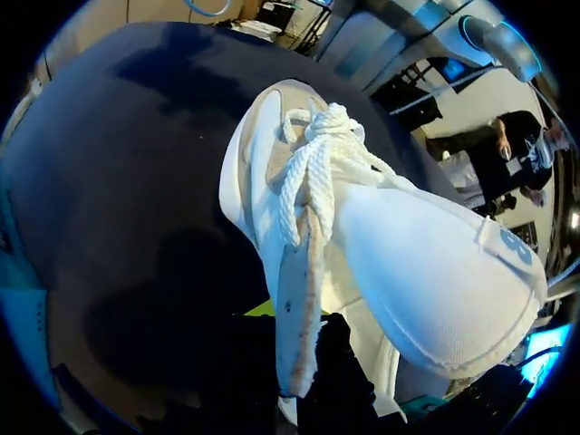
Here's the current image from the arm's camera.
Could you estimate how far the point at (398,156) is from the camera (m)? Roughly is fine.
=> Looks like 0.34 m.
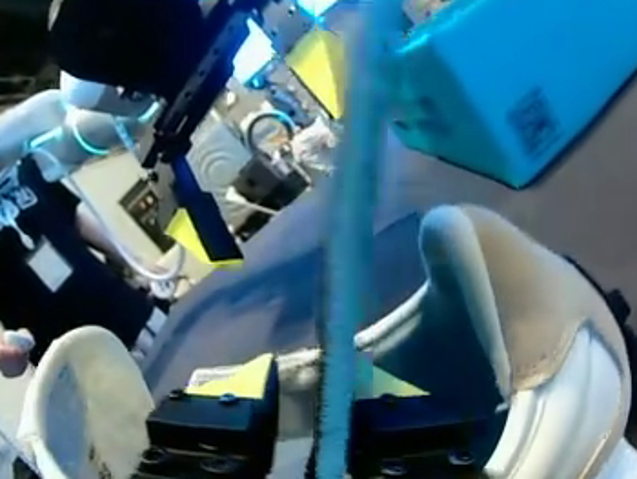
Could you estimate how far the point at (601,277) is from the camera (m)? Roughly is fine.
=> Looks like 0.16 m.
